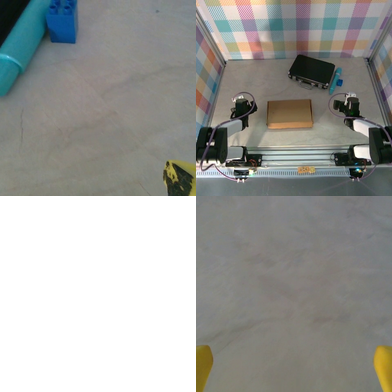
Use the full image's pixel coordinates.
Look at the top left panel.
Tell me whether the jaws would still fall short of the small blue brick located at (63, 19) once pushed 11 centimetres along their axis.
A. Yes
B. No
A
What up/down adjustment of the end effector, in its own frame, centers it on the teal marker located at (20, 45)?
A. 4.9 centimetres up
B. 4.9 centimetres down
A
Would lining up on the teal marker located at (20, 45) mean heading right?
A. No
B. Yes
A
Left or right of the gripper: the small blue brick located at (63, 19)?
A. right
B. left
B
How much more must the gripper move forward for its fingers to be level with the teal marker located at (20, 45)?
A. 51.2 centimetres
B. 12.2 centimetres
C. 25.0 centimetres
B
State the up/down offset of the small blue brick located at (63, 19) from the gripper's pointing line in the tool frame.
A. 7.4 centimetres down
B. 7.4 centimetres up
B
